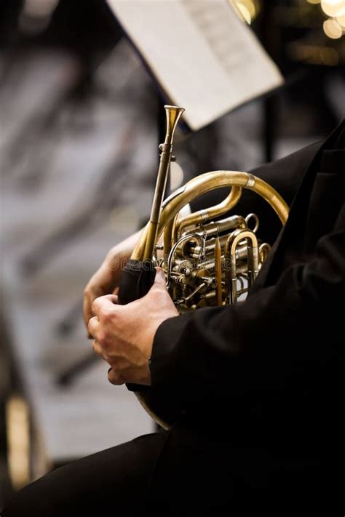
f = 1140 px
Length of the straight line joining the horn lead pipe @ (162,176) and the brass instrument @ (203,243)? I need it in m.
0.16
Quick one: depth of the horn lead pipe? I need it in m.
1.71
